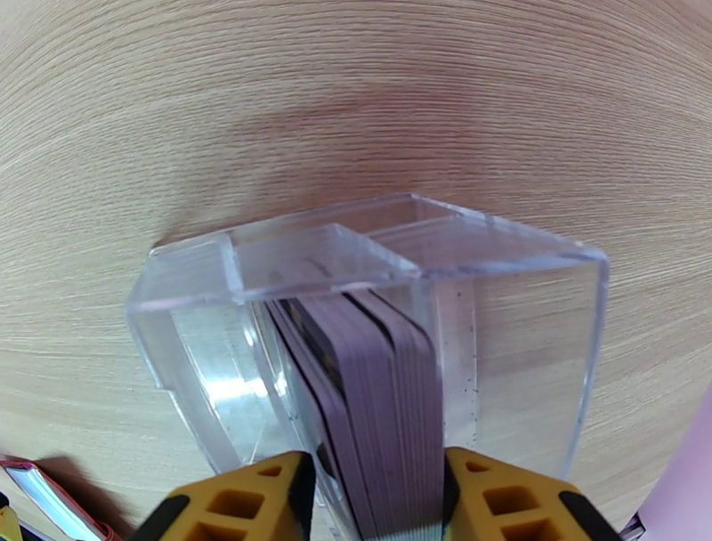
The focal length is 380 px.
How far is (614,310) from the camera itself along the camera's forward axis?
0.14m

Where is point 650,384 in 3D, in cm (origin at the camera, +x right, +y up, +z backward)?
(15.5, -5.9, -15.6)

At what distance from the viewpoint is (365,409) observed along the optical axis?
6.2 centimetres

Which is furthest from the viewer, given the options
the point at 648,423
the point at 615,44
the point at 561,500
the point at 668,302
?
the point at 648,423

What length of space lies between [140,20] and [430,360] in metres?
0.14

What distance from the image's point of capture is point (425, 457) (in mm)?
68

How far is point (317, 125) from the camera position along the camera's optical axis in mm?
103

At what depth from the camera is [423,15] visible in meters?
0.09

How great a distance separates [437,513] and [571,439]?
5.12 inches

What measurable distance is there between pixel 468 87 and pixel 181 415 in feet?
0.55

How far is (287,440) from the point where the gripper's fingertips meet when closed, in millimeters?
66

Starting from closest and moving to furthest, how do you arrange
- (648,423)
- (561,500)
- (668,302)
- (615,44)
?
(561,500) < (615,44) < (668,302) < (648,423)

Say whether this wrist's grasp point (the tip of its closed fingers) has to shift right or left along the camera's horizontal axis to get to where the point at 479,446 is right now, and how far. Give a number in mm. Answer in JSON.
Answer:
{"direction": "right", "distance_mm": 48}

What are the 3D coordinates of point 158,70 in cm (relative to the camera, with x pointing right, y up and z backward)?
(-6.8, 6.7, -9.0)

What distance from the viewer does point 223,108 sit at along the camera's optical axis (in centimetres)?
9.8

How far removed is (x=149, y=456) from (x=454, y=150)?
0.640ft

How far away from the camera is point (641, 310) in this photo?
5.39 inches

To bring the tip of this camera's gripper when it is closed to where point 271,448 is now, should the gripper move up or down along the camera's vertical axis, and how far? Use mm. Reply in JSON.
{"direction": "down", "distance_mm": 24}

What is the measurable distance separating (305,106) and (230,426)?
0.409ft

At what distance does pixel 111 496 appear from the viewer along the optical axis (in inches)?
6.53

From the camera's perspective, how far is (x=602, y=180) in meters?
0.11

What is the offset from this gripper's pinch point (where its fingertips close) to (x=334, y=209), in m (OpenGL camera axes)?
(-0.013, 0.070, -0.023)

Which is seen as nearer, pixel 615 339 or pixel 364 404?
pixel 364 404

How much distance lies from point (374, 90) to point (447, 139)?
0.087ft

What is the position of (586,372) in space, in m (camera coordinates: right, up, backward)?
(0.098, -0.042, -0.146)

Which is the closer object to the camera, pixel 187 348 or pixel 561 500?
pixel 561 500
